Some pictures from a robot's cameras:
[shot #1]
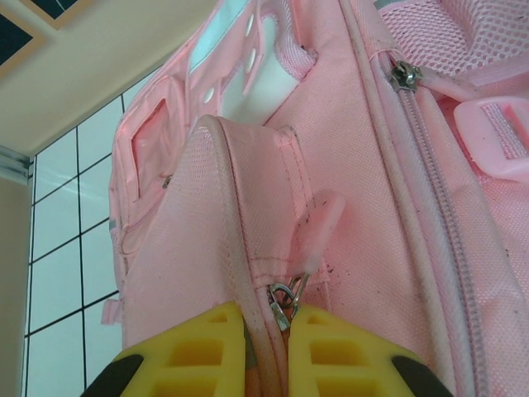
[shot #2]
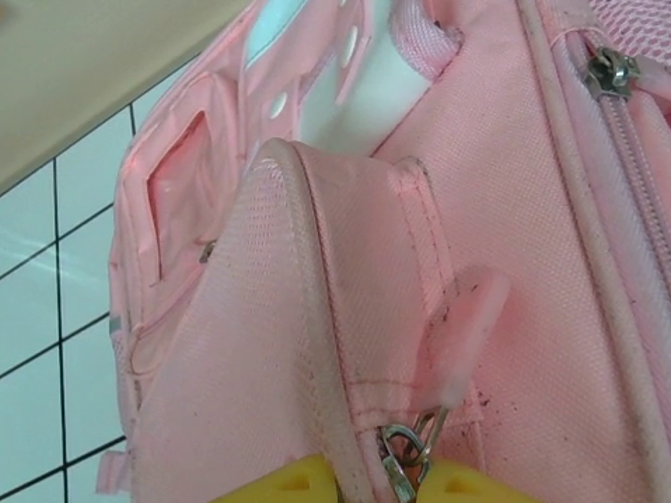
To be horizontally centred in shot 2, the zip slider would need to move left.
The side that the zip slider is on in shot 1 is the right.
